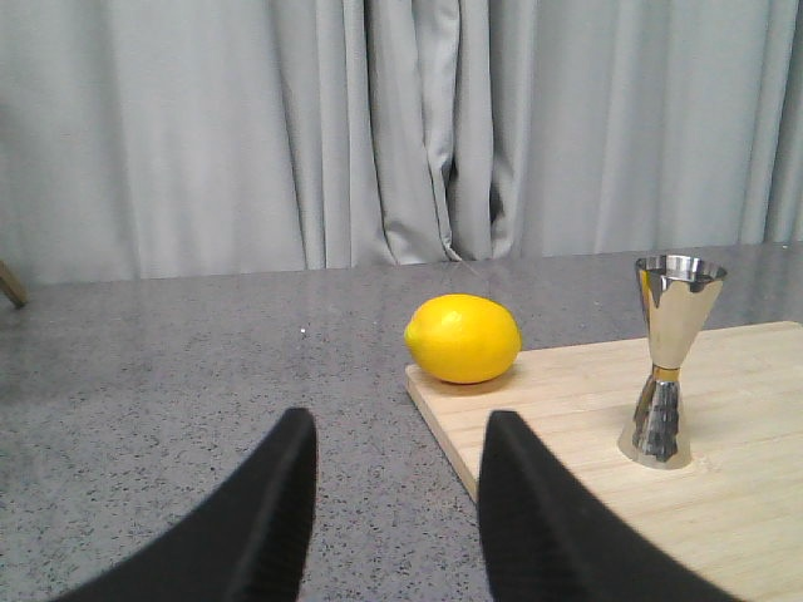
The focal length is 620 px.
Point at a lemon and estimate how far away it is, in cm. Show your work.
Pixel: (461, 337)
Endpoints: (404, 338), (520, 338)
Size in the image = 520 − 404 = 116 px
True size ≈ 8.2 cm
Distance from the camera = focal length × true size / size in the image = 620 × 8.2 / 116 = 43.8 cm
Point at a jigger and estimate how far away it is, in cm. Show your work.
Pixel: (679, 285)
Endpoints: (643, 464), (683, 256)
Size in the image = √((683 − 643)² + (464 − 256)²) = 212 px
True size ≈ 12.2 cm
Distance from the camera = focal length × true size / size in the image = 620 × 12.2 / 212 = 35.7 cm
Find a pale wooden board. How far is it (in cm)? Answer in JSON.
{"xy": [725, 513], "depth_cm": 32.0}
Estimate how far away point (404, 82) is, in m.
0.721
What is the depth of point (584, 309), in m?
0.658
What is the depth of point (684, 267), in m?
0.356
